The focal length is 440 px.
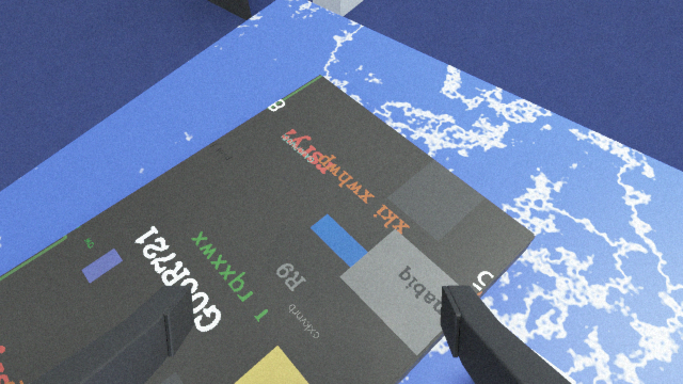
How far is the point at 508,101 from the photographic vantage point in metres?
0.27

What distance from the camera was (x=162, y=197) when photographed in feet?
0.72

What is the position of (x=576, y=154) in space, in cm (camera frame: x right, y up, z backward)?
(13.2, 2.1, -24.6)

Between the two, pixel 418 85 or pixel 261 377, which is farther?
pixel 418 85

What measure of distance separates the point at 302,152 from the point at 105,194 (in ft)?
0.37

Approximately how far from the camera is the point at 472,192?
0.21 m

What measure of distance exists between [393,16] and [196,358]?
1891mm

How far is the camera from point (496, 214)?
207 mm

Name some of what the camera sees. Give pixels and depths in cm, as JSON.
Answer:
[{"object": "book", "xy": [272, 255], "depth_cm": 19.9}]

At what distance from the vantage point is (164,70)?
1.72 metres

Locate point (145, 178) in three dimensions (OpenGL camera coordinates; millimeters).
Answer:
(-110, 7, -247)

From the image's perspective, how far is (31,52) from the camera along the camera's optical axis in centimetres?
180.8

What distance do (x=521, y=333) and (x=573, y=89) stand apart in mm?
1645

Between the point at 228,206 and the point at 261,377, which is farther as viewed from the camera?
the point at 228,206

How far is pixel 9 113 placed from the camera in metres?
1.61

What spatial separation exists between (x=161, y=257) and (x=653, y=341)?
0.22 m

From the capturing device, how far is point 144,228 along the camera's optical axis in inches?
8.25

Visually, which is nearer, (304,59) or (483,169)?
(483,169)
